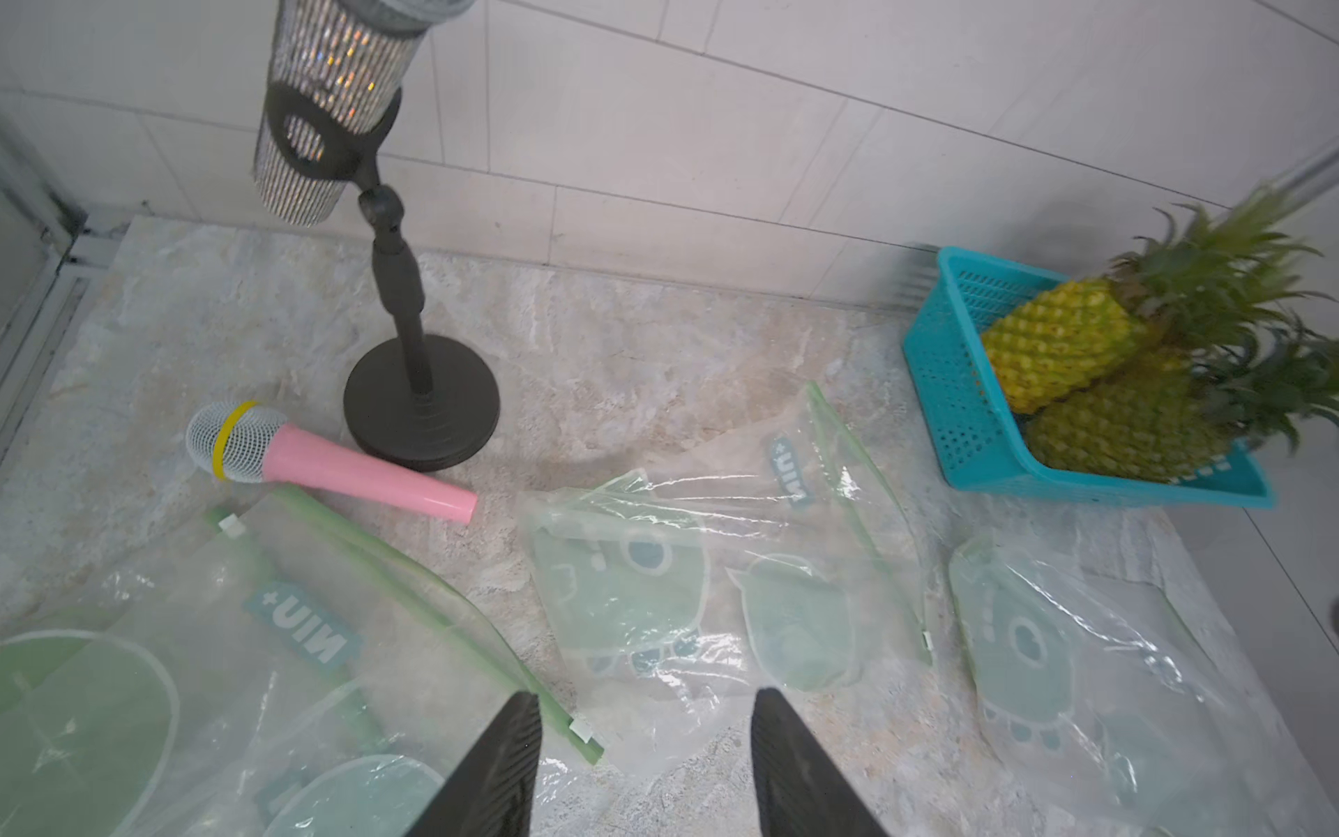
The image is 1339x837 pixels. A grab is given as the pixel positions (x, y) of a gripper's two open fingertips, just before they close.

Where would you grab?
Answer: [[337, 513], [363, 446]]

